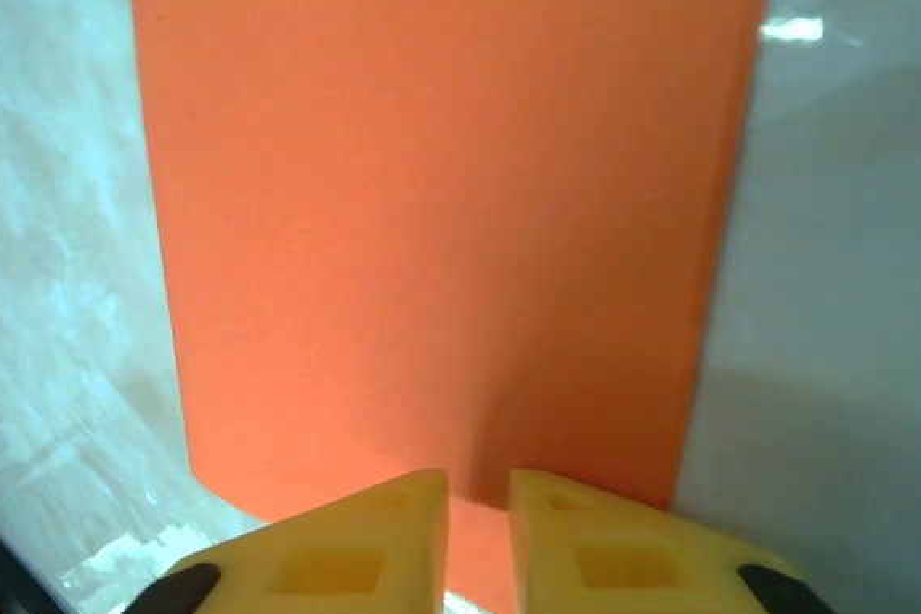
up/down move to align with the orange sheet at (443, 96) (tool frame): Up 5.7 centimetres.
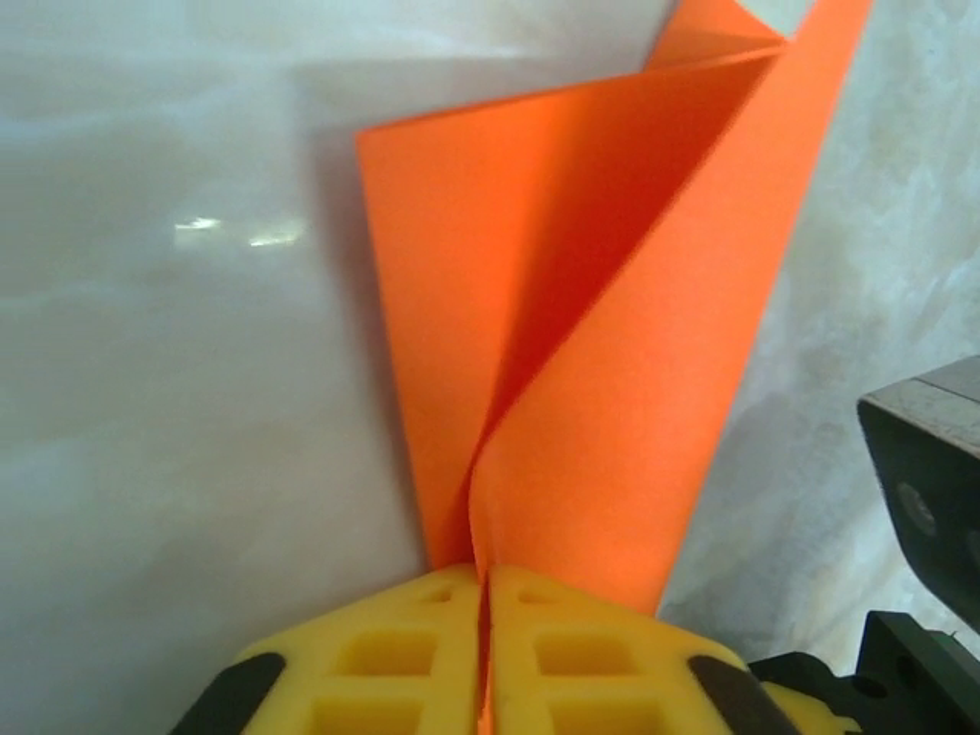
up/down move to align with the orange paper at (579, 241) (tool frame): Up 5.2 centimetres.
